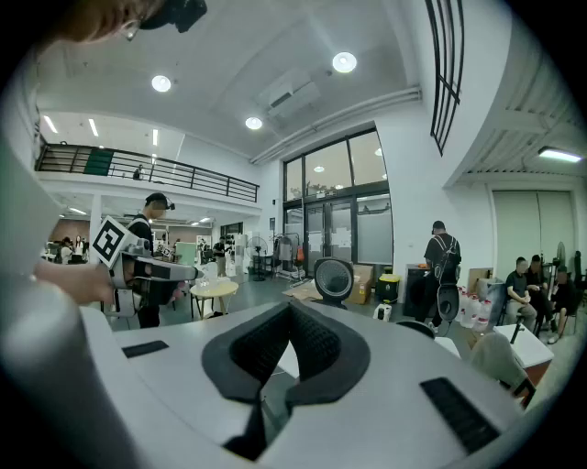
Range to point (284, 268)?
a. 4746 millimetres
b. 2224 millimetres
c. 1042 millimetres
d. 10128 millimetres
a

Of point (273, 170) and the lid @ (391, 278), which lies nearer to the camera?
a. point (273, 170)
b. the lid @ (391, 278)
b

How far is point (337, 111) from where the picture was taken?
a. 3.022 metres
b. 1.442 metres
a

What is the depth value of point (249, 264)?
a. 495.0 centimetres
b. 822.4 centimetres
a

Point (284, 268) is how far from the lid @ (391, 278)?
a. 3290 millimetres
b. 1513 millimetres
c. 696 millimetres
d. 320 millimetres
a

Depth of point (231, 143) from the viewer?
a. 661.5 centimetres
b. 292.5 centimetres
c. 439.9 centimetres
c

